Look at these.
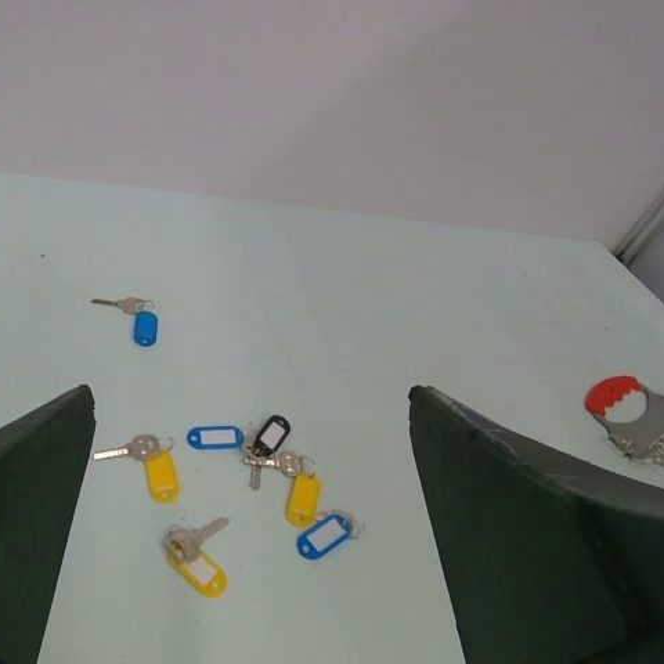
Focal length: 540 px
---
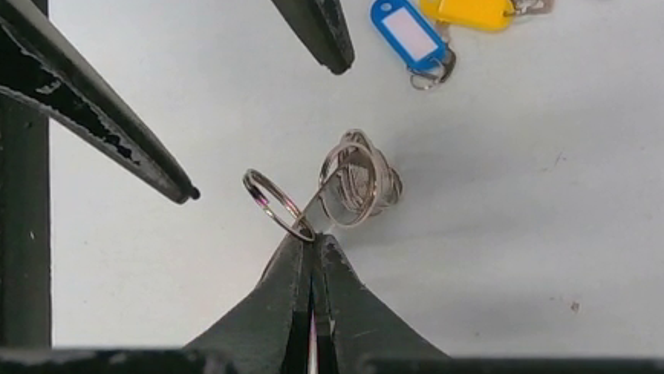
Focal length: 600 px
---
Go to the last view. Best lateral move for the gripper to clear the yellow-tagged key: left.
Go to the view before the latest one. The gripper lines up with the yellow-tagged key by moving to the left.
